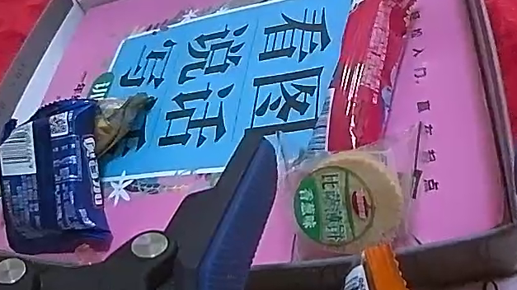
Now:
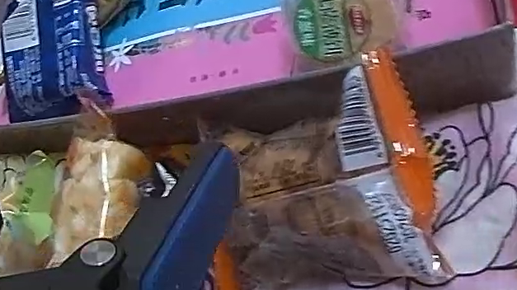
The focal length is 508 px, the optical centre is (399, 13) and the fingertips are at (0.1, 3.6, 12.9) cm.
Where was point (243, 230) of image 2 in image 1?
out of view
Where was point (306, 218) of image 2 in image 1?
out of view
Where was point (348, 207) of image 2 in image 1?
out of view
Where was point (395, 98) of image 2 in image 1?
out of view
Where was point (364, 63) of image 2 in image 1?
[366, 261]
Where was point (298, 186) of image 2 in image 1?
out of view
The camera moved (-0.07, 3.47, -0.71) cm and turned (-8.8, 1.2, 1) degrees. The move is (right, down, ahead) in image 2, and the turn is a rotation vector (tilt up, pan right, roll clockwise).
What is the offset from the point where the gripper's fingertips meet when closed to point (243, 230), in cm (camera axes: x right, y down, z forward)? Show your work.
Match in image 1: out of view, so can't triangulate
Depth ≈ 12.9 cm
Right of the camera ≈ -4.4 cm
Down from the camera ≈ 6.1 cm
From the fingertips = (right, down, depth) - fingertips = (-4.4, 6.1, 12.9) - (0.1, 3.6, 12.9) = (-4.5, 2.5, 0.0) cm
Between the fingers? no
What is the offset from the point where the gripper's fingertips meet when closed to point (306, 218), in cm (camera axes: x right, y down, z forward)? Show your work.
Match in image 1: out of view, so can't triangulate
Depth ≈ 12.3 cm
Right of the camera ≈ -2.4 cm
Down from the camera ≈ 5.4 cm
From the fingertips = (right, down, depth) - fingertips = (-2.4, 5.4, 12.3) - (0.1, 3.6, 12.9) = (-2.5, 1.8, -0.6) cm
Between the fingers? maybe
